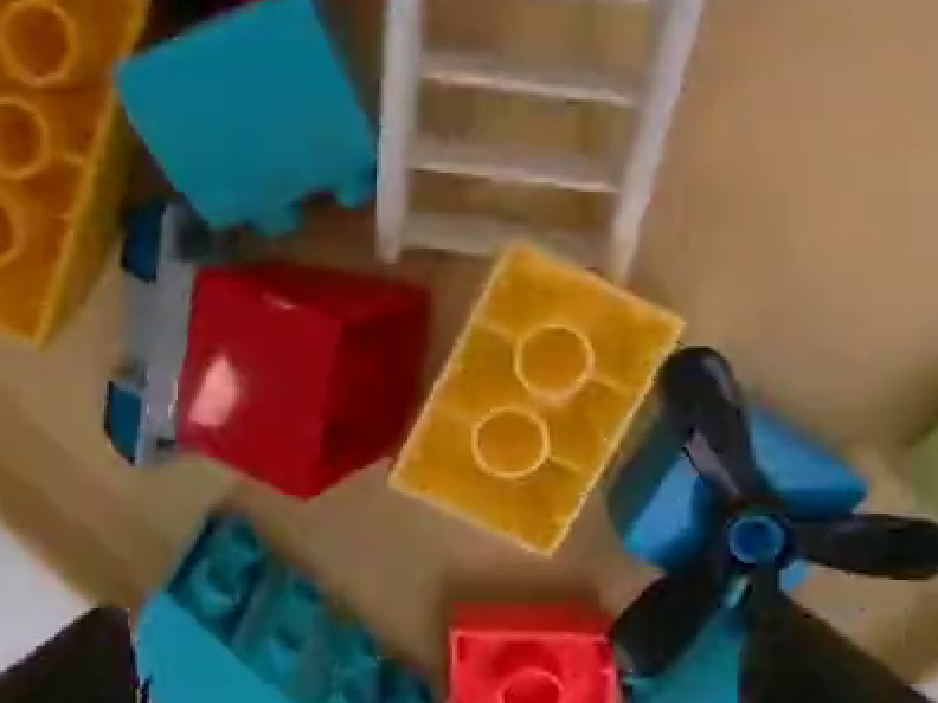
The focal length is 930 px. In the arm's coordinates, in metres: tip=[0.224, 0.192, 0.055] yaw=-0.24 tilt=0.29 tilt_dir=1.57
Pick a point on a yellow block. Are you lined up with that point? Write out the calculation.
Yellow block: at (560, 351)
Where the gripper would land: (464, 451)
Error right in the picture: about 0.016 m
Error up in the picture: about 0.018 m
Picture right, in the arm's axes = (cos(yaw), sin(yaw)) = (cos(-0.24), sin(-0.24)) = (0.971, -0.238)
Picture up, in the arm's axes = (-sin(yaw), cos(yaw)) = (0.238, 0.971)
Move = error right * picture right + error up * picture up = 0.016 * (0.971, -0.238) + 0.018 * (0.238, 0.971) = (0.020, 0.014) m
Goal = tip + move = (0.224, 0.192) + (0.020, 0.014) = (0.244, 0.206) m
Length of the move = sqrt(0.020^2 + 0.014^2) = 0.024 m
Lined up (within 0.02 m)? 0.024 >= 0.02, so no
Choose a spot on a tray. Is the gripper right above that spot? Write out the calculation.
Tray: at (932, 67)
Where the gripper would land: (464, 451)
Error right in the picture: about 0.081 m
Error up in the picture: about 0.065 m
Picture right, in the arm's axes = (cos(yaw), sin(yaw)) = (cos(-0.24), sin(-0.24)) = (0.971, -0.238)
Picture up, in the arm's axes = (-sin(yaw), cos(yaw)) = (0.238, 0.971)
Move = error right * picture right + error up * picture up = 0.081 * (0.971, -0.238) + 0.065 * (0.238, 0.971) = (0.094, 0.044) m
Goal = tip + move = (0.224, 0.192) + (0.094, 0.044) = (0.318, 0.236) m
Length of the move = sqrt(0.094^2 + 0.044^2) = 0.104 m
Lined up (within 0.02 m)? 0.104 >= 0.02, so no
